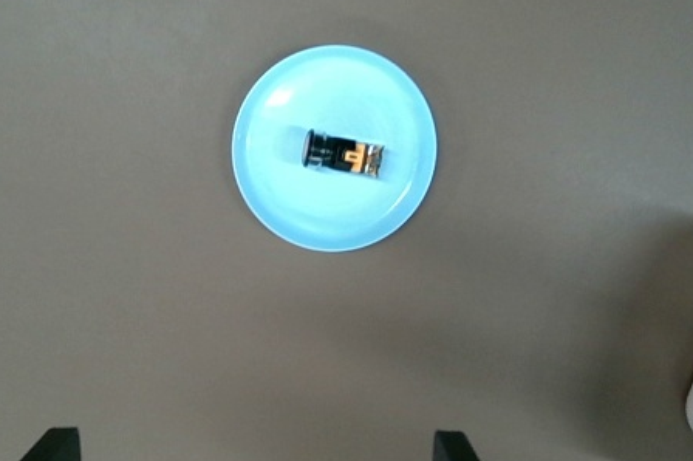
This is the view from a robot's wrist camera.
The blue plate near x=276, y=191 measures 18.8 centimeters across.
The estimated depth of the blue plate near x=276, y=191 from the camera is 56.9 centimeters.
